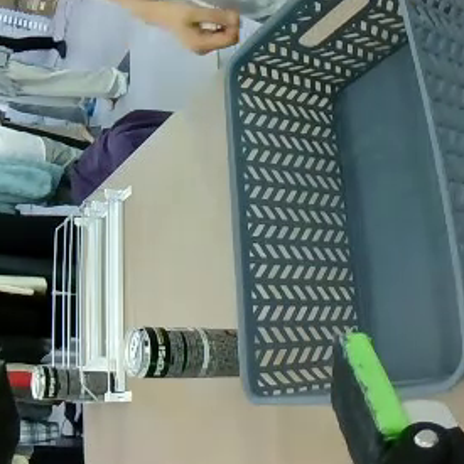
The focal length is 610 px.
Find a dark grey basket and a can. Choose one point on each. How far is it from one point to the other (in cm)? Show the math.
Dark grey basket: pixel (390, 208), depth ~ 50.9 cm
Can: pixel (157, 351), depth ~ 62.2 cm
Offset across the image ~ 26.4 cm
Depth offset = 62.2 - 50.9 = 11.3 cm
Distance = sqrt(offset across the image**2 + depth offset**2) = sqrt(26.4**2 + 11.3**2) = 28.7 cm
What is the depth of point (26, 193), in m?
2.402
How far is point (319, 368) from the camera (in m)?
0.480
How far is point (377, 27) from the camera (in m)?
0.518
